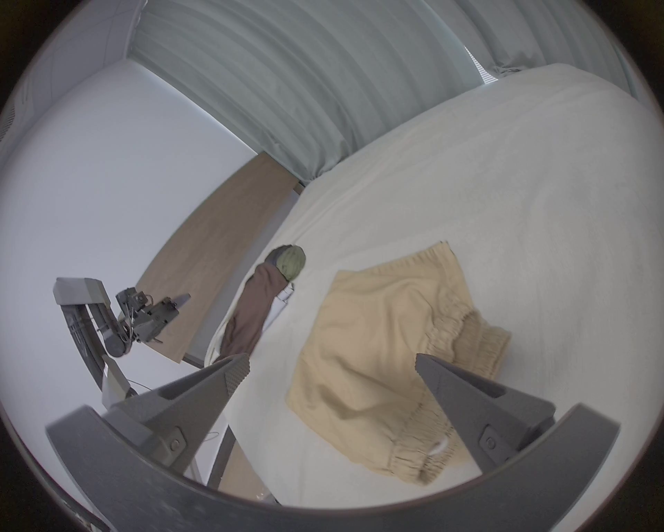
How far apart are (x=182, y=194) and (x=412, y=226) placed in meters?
1.25

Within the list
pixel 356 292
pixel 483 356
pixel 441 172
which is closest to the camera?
pixel 483 356

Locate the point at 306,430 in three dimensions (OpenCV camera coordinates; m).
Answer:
(-0.036, 0.238, 0.205)

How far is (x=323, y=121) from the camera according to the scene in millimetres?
953

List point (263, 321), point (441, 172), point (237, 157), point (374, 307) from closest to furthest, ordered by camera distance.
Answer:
point (374, 307)
point (441, 172)
point (263, 321)
point (237, 157)

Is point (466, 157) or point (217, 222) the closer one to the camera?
point (466, 157)

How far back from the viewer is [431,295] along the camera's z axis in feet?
0.59

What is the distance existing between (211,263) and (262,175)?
741 mm

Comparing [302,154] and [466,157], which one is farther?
[302,154]

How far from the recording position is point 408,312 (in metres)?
0.19

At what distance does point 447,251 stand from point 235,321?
24.39 inches

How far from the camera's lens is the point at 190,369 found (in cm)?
69.7

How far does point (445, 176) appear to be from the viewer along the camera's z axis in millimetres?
314

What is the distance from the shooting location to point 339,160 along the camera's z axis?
1.16 m

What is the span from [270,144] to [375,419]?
1604 millimetres

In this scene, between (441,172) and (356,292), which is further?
(441,172)

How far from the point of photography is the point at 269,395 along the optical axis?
30.3cm

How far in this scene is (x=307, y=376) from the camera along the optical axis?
22.1 cm

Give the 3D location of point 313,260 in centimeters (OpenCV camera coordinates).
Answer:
(-5.1, -1.7, 51.3)

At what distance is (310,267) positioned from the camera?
504 mm

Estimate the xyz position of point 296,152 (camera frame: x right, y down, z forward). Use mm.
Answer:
(-263, -865, 1209)

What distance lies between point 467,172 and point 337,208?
0.43 m

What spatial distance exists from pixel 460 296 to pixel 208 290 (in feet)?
3.43
